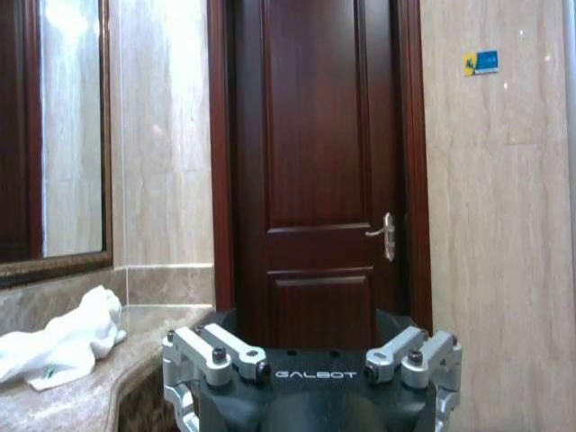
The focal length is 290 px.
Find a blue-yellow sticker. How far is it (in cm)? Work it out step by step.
Pixel: (479, 63)
Endpoints: (464, 65), (498, 60)
Size in the image = √((498 - 464)² + (65 - 60)²) = 34 px
Physical size ≈ 12.4 cm
Depth = focal length · physical size / size in the image = 290 · 12.4 / 34 = 105.8 cm
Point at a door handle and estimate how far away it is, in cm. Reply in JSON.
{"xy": [389, 229], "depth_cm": 119.5}
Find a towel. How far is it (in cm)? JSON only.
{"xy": [58, 355], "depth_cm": 62.0}
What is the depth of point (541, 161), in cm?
107.4
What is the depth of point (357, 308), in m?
1.215
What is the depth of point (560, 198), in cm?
106.6
